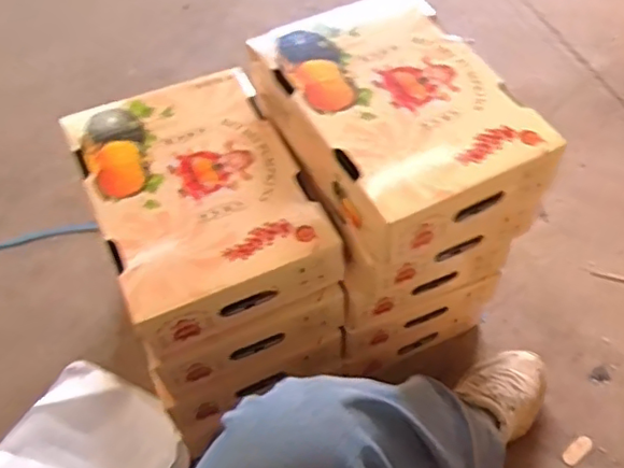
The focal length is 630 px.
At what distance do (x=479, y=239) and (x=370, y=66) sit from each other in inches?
9.02

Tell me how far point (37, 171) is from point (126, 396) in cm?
41.8

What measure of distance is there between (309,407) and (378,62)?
421mm

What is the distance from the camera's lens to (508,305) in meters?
0.91

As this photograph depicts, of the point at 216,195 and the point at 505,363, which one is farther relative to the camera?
the point at 505,363

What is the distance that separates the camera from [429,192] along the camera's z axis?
1.971 ft

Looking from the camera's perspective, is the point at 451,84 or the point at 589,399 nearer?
the point at 451,84

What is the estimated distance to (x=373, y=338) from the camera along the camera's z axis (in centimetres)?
78.9

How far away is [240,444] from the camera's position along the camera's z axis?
43.9 cm

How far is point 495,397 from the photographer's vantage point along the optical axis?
28.22 inches

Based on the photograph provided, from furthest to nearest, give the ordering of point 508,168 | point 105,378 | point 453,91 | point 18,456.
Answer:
point 105,378, point 18,456, point 453,91, point 508,168

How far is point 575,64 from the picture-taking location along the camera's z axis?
48.01 inches

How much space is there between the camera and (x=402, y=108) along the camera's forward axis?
0.68m

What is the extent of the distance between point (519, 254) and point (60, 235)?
0.71 metres

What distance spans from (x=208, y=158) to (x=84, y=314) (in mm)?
361

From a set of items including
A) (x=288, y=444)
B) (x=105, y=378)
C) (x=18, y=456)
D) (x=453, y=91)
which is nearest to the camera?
(x=288, y=444)

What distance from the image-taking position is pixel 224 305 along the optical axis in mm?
656

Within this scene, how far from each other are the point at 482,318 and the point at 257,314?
15.03 inches

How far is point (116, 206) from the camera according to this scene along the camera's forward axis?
2.290ft

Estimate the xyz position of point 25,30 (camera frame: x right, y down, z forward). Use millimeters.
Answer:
(-502, -358, 1226)

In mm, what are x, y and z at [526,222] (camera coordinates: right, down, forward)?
(257, -13, 731)

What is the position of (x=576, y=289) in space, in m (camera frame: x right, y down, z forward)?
(0.405, 0.086, 0.926)
